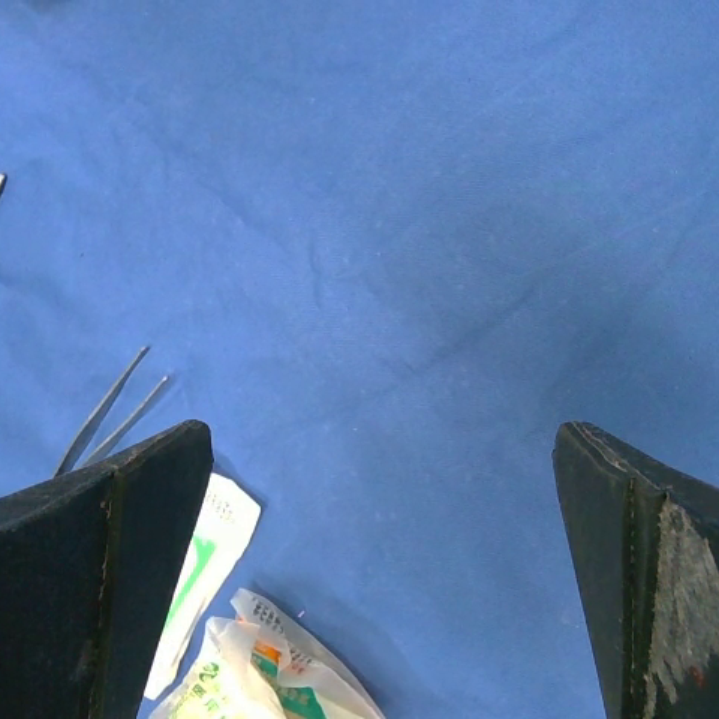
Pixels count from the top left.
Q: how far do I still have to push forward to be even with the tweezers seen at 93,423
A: about 8.9 centimetres
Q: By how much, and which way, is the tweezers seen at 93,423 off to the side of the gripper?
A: left: 15.4 centimetres
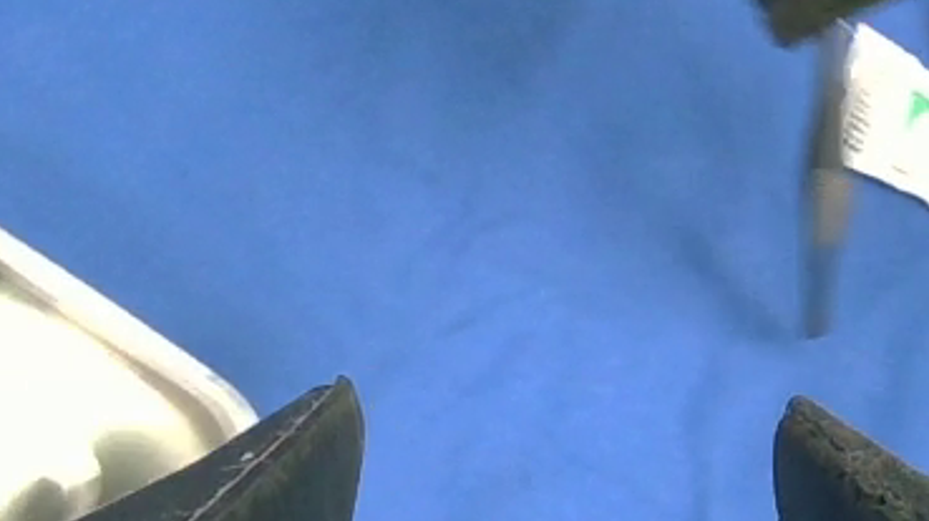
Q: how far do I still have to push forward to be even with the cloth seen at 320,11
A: about 17.5 centimetres
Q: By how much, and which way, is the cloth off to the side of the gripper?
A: left: 7.6 centimetres
